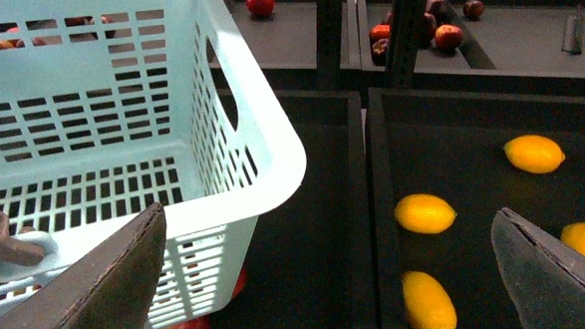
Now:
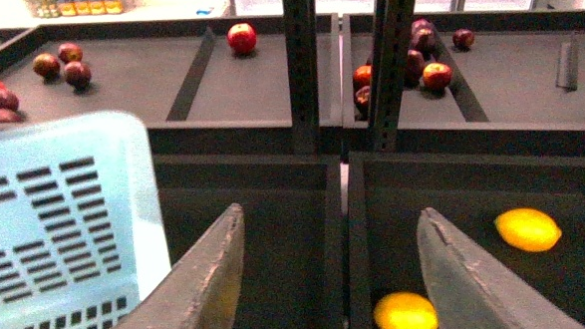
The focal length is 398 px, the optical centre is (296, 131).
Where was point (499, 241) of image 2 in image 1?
[506, 166]
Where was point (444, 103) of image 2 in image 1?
[455, 60]
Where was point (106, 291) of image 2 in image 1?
[155, 151]
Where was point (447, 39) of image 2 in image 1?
[458, 11]
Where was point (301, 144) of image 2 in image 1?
[323, 83]
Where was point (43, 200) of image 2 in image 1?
[117, 47]
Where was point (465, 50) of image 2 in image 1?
[475, 20]
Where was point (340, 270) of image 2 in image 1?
[360, 177]
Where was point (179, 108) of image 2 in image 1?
hidden
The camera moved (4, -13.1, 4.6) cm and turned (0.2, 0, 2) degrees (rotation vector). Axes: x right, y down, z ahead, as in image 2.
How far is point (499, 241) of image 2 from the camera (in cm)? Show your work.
Same point in image 1: (506, 166)
Lens distortion: small
Corrected for the turn = (506, 166) rotated by (-0.2, 0, -2) degrees = (507, 160)
Parallax in y = 160 - 241 = -81 px
Pixels from centre = 160 - 131 = 29 px
Depth = (focal length * move down - pixels from centre * move ahead) / parallax = (398 * (-13.1) - 29 * 4.6) / (-81) = (-5213.8 - 133.4) / (-81) = -5347.2 / (-81) = 66.0 cm
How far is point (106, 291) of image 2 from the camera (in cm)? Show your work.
Same point in image 1: (155, 151)
Lens distortion: small
Corrected for the turn = (155, 151) rotated by (-0.2, 0, -2) degrees = (156, 157)
Parallax in y = 157 - 291 = -134 px
Pixels from centre = 157 - 131 = 26 px
Depth = (focal length * move down - pixels from centre * move ahead) / parallax = (398 * (-13.1) - 26 * 4.6) / (-134) = (-5213.8 - 119.6) / (-134) = -5333.4 / (-134) = 39.8 cm
